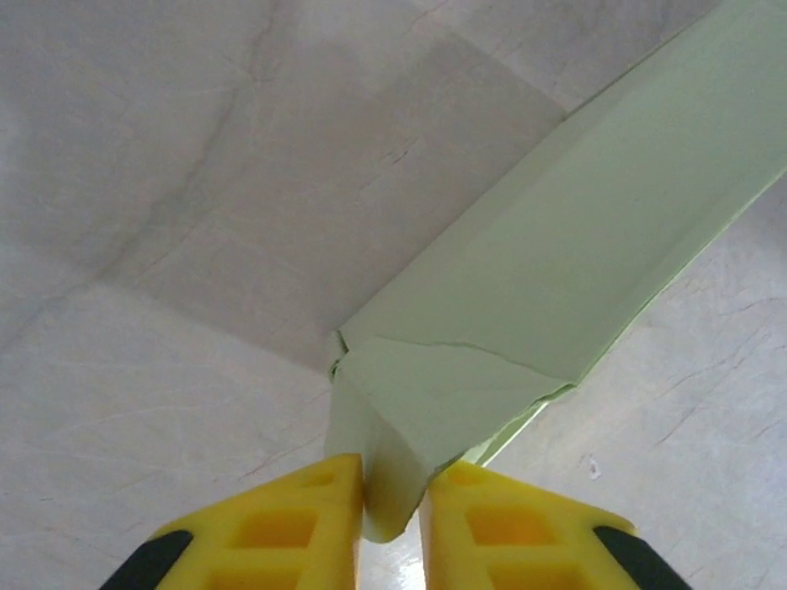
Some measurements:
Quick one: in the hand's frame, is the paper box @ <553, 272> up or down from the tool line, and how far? Move the gripper 3.1 cm up.
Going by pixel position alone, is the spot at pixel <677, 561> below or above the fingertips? The spot at pixel <677, 561> appears below the fingertips in the picture.
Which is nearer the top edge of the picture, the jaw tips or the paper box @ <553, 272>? The paper box @ <553, 272> is nearer the top of the picture than the jaw tips.
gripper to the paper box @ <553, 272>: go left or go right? I'm going with right.
